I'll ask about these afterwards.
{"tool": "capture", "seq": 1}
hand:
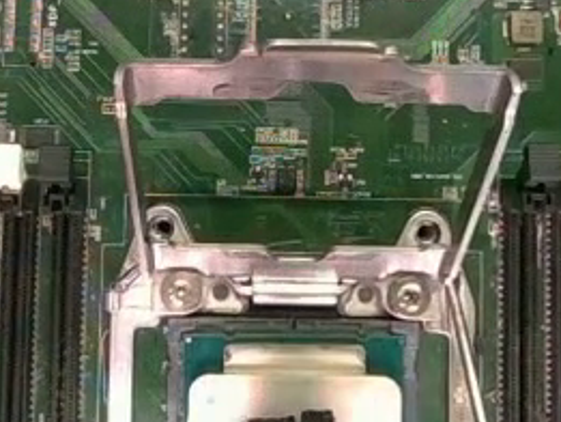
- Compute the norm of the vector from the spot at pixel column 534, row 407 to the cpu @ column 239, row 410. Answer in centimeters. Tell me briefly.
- That's roughly 6 cm.
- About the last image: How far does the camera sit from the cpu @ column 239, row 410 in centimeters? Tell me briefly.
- It's 17 cm away.
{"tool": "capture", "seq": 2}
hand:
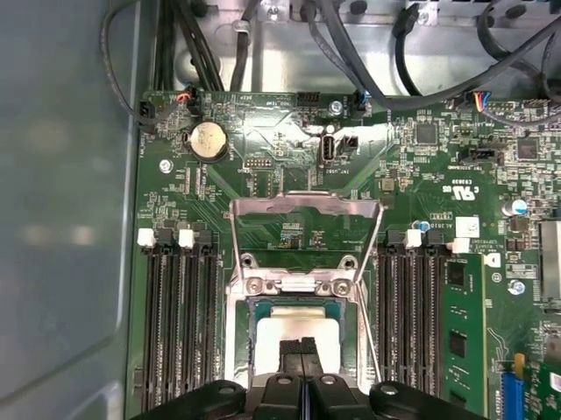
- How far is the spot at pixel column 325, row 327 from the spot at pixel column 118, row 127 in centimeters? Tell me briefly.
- My estimate is 15 cm.
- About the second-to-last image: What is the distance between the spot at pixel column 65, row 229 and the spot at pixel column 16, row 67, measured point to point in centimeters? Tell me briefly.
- 4 cm or so.
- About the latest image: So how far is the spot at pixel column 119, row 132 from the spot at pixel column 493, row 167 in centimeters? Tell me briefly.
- Around 21 cm, point to point.
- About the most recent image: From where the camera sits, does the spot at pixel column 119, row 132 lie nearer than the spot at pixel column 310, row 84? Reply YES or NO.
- YES
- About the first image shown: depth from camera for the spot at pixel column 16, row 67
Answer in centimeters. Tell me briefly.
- The depth is 18 cm.
